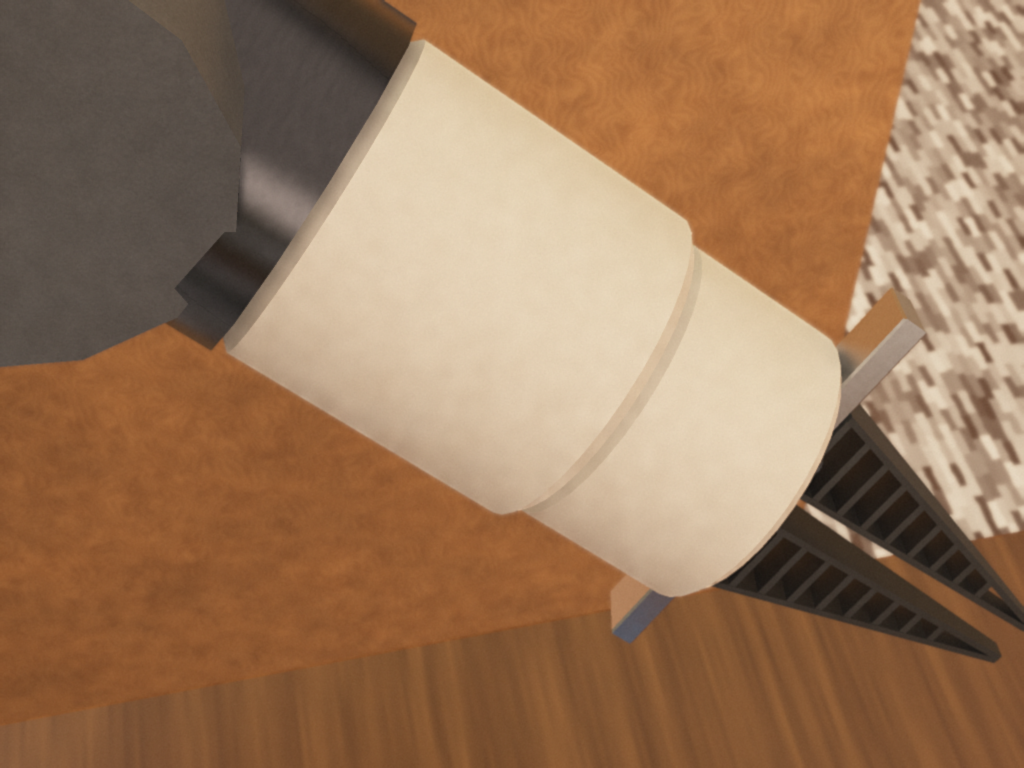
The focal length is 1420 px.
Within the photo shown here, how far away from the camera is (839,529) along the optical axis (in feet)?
4.735

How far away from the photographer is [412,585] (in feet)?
3.324

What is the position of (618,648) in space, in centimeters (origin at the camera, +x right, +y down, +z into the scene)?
(3.3, 8.2, 44.3)

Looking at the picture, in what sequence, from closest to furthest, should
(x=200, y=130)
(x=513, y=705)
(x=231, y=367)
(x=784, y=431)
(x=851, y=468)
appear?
(x=200, y=130) → (x=784, y=431) → (x=851, y=468) → (x=513, y=705) → (x=231, y=367)

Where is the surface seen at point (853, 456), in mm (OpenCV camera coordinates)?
(71, 15, 295)

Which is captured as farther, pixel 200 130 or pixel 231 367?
pixel 231 367

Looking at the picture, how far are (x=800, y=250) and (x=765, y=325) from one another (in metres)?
0.559

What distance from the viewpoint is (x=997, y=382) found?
155.9cm

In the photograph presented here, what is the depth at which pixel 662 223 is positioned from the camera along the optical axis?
0.274 metres

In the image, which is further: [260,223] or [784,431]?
[784,431]

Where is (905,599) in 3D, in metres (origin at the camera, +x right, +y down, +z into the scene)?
(0.087, 0.048, 0.315)

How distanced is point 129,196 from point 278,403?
60.5cm

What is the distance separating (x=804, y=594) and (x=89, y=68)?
0.627ft

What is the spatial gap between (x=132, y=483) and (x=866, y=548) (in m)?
0.819

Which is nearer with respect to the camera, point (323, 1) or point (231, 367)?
point (323, 1)

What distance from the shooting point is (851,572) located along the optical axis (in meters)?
0.310

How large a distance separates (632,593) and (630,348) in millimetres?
81

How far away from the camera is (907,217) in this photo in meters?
1.727

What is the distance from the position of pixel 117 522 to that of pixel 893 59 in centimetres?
53.4

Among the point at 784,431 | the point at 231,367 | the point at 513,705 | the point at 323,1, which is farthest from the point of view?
the point at 231,367

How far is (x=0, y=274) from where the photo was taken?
247mm

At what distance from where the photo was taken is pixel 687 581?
0.286 metres

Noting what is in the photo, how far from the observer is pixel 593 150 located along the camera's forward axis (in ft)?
2.405
